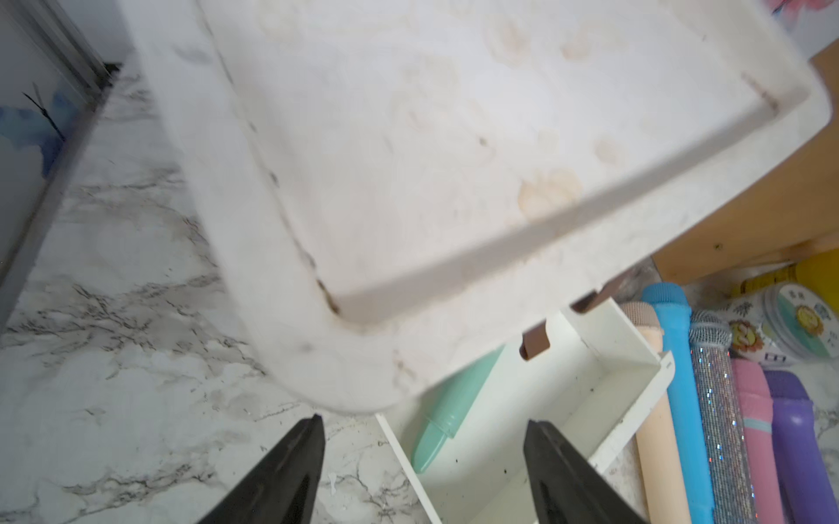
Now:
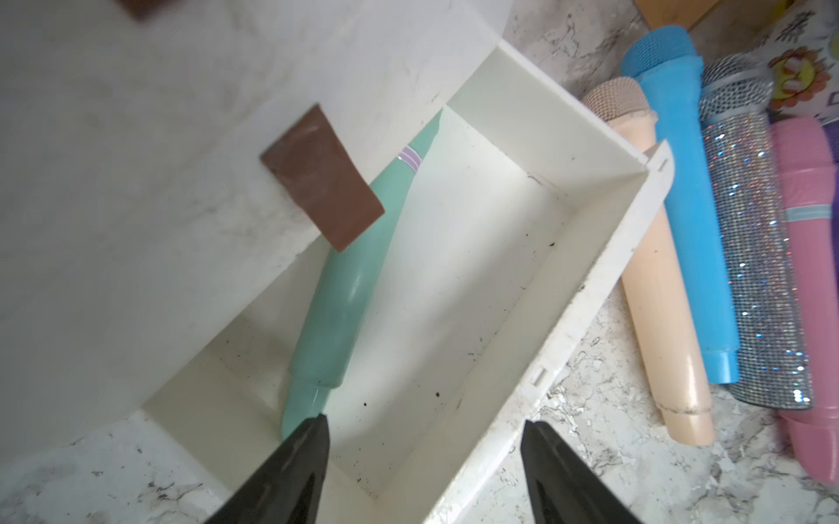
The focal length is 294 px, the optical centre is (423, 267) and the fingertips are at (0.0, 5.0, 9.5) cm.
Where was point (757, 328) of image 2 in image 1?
[725, 496]
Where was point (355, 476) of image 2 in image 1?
[440, 514]
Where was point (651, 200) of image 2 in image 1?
[661, 384]
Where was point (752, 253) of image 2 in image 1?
[721, 440]
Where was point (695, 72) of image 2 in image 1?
[686, 314]
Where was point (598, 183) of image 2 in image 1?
[627, 361]
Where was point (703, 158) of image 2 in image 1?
[691, 365]
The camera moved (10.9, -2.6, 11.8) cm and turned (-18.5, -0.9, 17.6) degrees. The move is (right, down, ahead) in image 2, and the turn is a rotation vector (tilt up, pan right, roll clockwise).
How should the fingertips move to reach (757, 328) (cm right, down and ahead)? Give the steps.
In image 1: (725, 496)
Lens distortion: small, but non-square pixels can throw off triangulation
Depth by eye ≈ 19.0 cm
Right of the camera ≈ 21.7 cm
Down from the camera ≈ 3.7 cm
Offset = (right, down, depth) − fingertips = (21.7, 3.7, 19.0) − (0.0, 5.0, 9.5) = (21.7, -1.3, 9.5) cm
Would closing now pinch that exact spot? no
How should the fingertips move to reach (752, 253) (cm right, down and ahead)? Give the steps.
In image 1: (721, 440)
Lens distortion: small
With the camera's turn undone = (721, 440) rotated by (18.5, 0.9, -17.6) degrees = (729, 244)
Disparity in x = 729 − 752 = -23 px
Pixels from centre = 729 − 423 = 306 px
Depth = (focal length × move right − pixels from centre × move ahead) ÷ disparity = (294 × 10.9 − 306 × 11.8) ÷ (-23) = (3204.6 − 3610.8) ÷ (-23) = -406.2 ÷ (-23) = 17.7 cm
Right of the camera = (x − centre x) × depth ÷ focal length = (752 − 423) × 17.7 ÷ 294 = 19.8 cm
Down from the camera = (y − centre y) × depth ÷ focal length = (253 − 267) × 17.7 ÷ 294 = -0.8 cm
Offset = (right, down, depth) − fingertips = (19.8, -0.8, 17.7) − (0.0, 5.0, 9.5) = (19.8, -5.8, 8.2) cm
Would closing now pinch that exact spot? no
